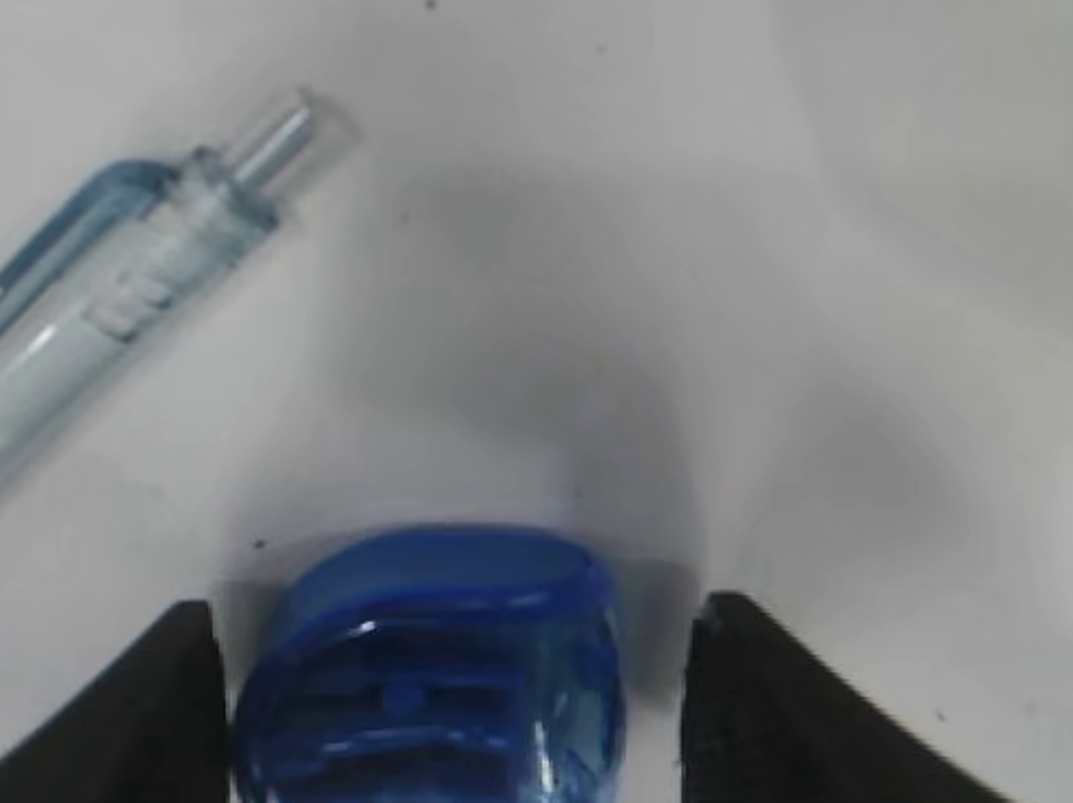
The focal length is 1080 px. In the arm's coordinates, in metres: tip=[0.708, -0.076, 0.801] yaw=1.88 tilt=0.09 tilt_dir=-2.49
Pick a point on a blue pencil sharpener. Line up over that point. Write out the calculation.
Blue pencil sharpener: pixel (432, 728)
Spot straight below the gripper: (447, 627)
Error right in the picture ≈ -0.001 m
Error up in the picture ≈ -0.004 m
Picture right, in the arm's axes = (cos(yaw), sin(yaw)) = (cos(1.88), sin(1.88)) = (-0.304, 0.953)
Picture up, in the arm's axes = (-sin(yaw), cos(yaw)) = (-0.953, -0.304)
Move = error right × picture right + error up × picture up = -0.001 × (-0.304, 0.953) + (-0.004) × (-0.953, -0.304) = (0.004, 0.000) m
Target = tip + move = (0.708, -0.076) + (0.004, 0.000) = (0.712, -0.076) m
Distance to move = √(0.004² + 0.000²) = 0.004 m
Lined up already (within 0.02 m)? 0.004 < 0.02, so yes
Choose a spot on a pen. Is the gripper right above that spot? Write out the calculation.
Pen: pixel (151, 233)
Spot straight below the gripper: (447, 627)
Error right in the picture ≈ -0.029 m
Error up in the picture ≈ 0.044 m
Picture right, in the arm's axes = (cos(yaw), sin(yaw)) = (cos(1.88), sin(1.88)) = (-0.304, 0.953)
Picture up, in the arm's axes = (-sin(yaw), cos(yaw)) = (-0.953, -0.304)
Move = error right × picture right + error up × picture up = -0.029 × (-0.304, 0.953) + 0.044 × (-0.953, -0.304) = (-0.033, -0.041) m
Target = tip + move = (0.708, -0.076) + (-0.033, -0.041) = (0.675, -0.117) m
Distance to move = √((-0.033)² + (-0.041)²) = 0.053 m
Lined up (within 0.02 m)? 0.053 ≥ 0.02, so no
